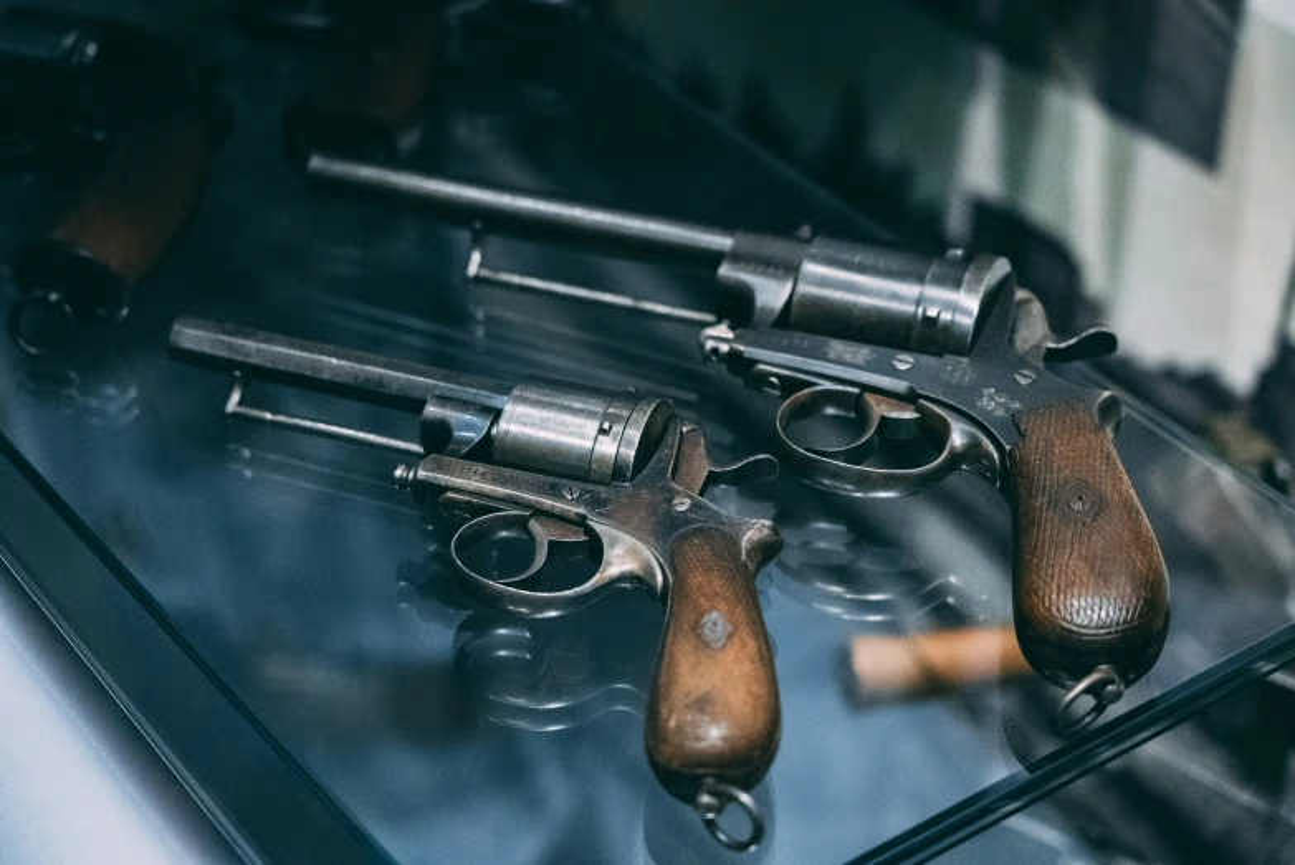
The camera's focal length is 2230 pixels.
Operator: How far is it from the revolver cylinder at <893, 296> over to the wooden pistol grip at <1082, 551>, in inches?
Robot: ~5.4 in.
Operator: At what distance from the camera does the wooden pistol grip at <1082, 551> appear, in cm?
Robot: ~69.5 cm.
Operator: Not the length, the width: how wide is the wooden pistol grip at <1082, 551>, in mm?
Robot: ~44 mm.
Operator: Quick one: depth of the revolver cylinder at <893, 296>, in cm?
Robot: ~79.3 cm.
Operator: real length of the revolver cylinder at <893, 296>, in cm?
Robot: ~7.1 cm.
